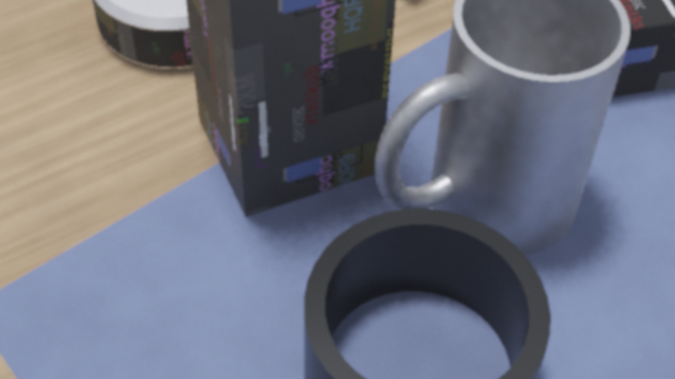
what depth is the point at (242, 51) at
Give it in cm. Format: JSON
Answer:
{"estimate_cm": 41.2}
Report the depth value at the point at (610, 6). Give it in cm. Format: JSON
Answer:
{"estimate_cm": 42.5}
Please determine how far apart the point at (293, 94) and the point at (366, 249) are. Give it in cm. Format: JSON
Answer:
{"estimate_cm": 7.0}
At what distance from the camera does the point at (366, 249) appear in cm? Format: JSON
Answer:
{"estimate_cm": 43.3}
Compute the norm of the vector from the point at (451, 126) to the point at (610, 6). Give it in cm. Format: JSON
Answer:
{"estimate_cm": 7.9}
